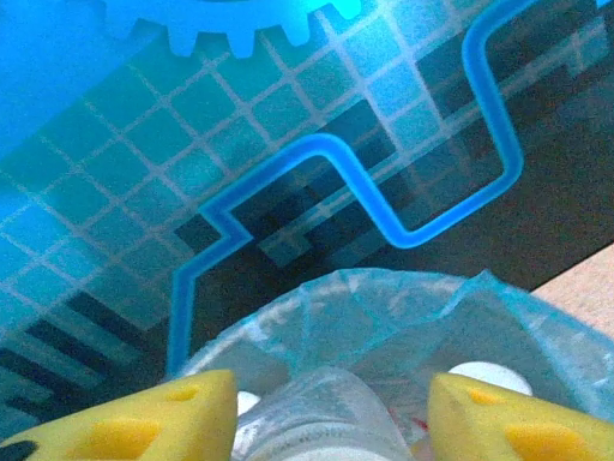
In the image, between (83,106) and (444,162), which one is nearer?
(83,106)

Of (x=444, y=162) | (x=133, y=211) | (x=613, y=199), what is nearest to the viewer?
(x=133, y=211)

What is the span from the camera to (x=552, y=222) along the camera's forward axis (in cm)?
43.0

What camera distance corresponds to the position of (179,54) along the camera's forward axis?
287 millimetres

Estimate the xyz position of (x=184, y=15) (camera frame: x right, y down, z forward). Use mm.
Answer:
(-72, -127, 275)

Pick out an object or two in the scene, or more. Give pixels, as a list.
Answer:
- bag-lined mesh bin (361, 304)

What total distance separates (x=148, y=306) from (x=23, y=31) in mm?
220

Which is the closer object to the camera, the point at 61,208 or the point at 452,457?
the point at 452,457

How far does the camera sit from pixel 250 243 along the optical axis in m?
0.378

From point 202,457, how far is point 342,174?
29.6cm

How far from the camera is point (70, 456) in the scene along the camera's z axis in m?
0.065

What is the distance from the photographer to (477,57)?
1.064ft

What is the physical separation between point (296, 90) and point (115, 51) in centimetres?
11.3

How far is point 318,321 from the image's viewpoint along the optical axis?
23.3cm

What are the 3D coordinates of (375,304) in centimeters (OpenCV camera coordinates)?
(3.1, 3.3, 21.0)

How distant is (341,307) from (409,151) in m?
0.178

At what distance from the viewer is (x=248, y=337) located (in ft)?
0.812

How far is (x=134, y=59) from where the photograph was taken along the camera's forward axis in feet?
0.930
